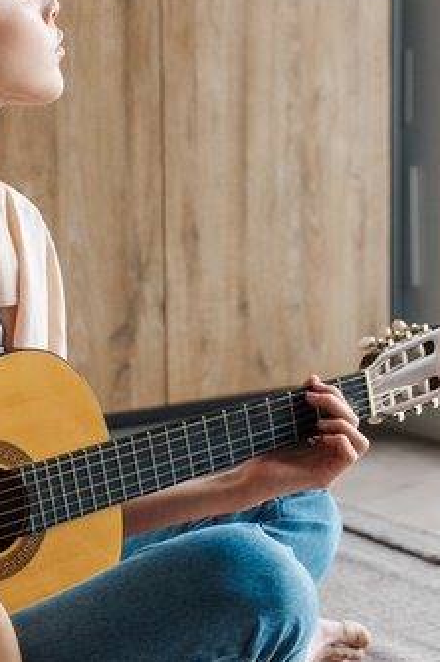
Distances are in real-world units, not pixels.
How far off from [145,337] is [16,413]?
1340mm

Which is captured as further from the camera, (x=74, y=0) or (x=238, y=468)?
(x=74, y=0)

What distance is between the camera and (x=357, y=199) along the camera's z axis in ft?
9.83

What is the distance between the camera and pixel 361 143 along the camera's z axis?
2980 mm

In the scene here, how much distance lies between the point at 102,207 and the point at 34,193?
138 mm

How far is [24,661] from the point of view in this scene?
1334 millimetres

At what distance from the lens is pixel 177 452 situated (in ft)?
4.93

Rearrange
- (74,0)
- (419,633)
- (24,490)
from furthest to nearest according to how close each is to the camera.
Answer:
(74,0) → (419,633) → (24,490)

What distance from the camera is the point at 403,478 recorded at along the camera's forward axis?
2.93 metres

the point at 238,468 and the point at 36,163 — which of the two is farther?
the point at 36,163

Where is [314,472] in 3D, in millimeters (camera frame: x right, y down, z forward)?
(101, 152, 1564)

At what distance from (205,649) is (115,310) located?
4.65 ft

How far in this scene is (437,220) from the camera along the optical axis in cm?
318

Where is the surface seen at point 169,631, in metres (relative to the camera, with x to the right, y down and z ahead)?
(-0.05, 0.28, 1.35)

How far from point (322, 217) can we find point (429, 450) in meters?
0.58

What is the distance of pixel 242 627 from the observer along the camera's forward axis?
1.37m

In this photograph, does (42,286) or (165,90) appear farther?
(165,90)

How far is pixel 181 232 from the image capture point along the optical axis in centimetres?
278

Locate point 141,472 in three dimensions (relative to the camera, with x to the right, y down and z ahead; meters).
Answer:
(-0.08, 0.15, 1.49)

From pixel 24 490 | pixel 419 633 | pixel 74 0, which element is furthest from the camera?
pixel 74 0

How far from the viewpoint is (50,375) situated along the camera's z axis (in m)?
1.48

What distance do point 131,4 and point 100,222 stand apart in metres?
0.40

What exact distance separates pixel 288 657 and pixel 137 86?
57.7 inches
